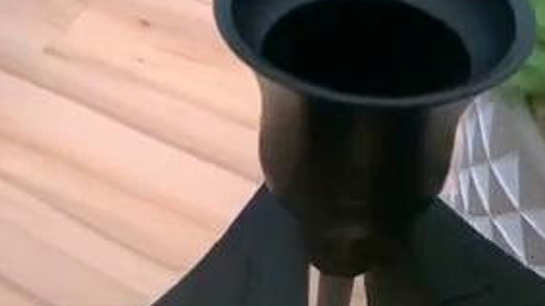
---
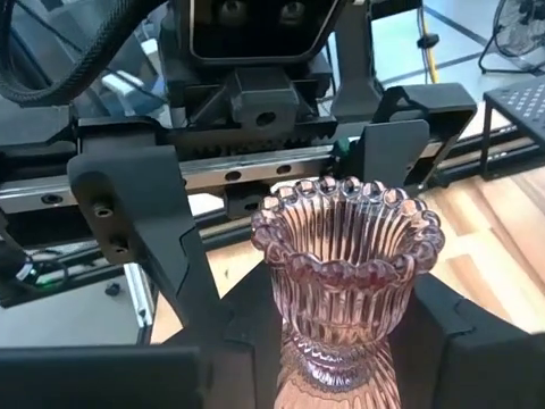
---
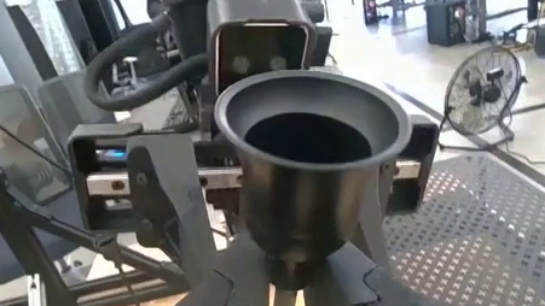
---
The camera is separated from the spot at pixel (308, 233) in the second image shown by 9 centimetres.
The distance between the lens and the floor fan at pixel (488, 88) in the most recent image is 253 centimetres.
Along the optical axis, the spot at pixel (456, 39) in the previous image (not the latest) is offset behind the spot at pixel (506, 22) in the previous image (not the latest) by 62 centimetres.
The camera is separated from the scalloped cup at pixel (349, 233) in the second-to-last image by 9 centimetres.
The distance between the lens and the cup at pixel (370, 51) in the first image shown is 9 centimetres.
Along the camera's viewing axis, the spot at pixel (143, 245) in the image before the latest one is 11 centimetres out.
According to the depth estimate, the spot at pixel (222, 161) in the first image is 31 centimetres from the camera.
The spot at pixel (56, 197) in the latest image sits 198 centimetres from the camera.
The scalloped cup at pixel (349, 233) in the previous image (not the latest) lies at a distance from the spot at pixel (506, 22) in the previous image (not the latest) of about 272 centimetres.
